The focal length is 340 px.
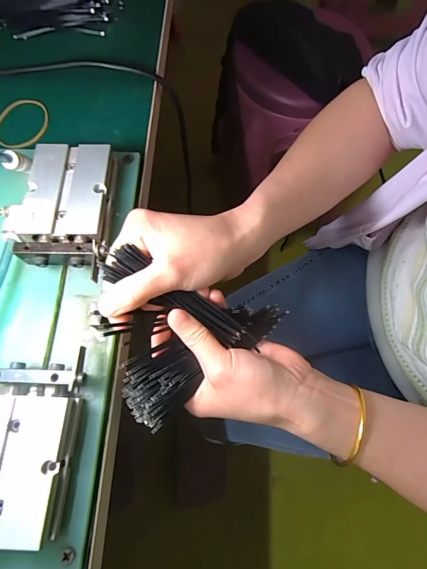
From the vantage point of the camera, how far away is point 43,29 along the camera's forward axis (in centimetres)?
34.1

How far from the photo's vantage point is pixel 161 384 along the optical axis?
0.741ft

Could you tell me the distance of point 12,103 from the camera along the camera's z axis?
1.036ft

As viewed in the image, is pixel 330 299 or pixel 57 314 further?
pixel 330 299

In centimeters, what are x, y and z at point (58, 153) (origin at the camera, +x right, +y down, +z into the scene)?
(-11.1, -9.5, 25.7)

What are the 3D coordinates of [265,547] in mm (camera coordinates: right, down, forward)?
(133, 658, 823)

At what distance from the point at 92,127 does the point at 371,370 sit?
41.5 cm

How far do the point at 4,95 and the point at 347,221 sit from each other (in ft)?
1.206

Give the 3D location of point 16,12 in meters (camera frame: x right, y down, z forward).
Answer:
(-0.188, -0.262, 0.348)

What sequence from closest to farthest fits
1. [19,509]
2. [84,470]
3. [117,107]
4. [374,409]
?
[19,509] < [84,470] < [374,409] < [117,107]

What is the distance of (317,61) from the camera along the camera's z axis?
0.618 metres

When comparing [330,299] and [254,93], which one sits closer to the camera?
[330,299]

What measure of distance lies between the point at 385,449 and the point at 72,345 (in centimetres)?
22.1

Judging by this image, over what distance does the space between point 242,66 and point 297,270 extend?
419 millimetres

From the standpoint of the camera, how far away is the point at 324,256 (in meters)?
0.474

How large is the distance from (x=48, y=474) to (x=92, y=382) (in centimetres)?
5.4

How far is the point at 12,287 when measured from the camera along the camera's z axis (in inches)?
9.75

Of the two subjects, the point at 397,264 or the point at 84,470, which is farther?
the point at 397,264

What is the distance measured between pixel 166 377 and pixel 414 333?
24.0 centimetres

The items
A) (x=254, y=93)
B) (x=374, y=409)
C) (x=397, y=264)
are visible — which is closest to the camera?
(x=374, y=409)

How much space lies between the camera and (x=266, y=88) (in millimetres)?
634

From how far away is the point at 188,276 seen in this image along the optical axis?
8.42 inches

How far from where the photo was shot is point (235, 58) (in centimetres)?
63.5
